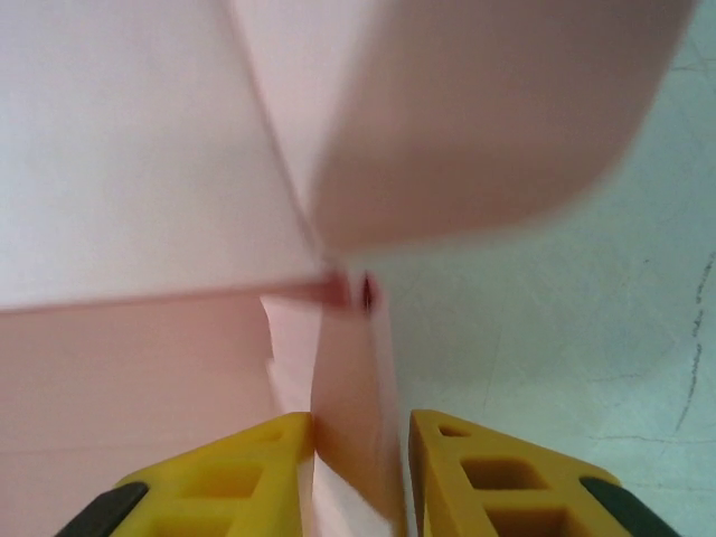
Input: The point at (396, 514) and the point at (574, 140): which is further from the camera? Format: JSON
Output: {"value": "point at (574, 140)"}
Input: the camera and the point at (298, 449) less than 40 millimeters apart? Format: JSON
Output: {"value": false}
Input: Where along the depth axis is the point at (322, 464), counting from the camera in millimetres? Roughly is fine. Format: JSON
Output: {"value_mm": 100}
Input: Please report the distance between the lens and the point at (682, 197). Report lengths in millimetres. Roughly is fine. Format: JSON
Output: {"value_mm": 103}
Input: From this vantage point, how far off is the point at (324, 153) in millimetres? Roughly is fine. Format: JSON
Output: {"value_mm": 111}
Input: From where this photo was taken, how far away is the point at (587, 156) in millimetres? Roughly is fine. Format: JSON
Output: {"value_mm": 104}
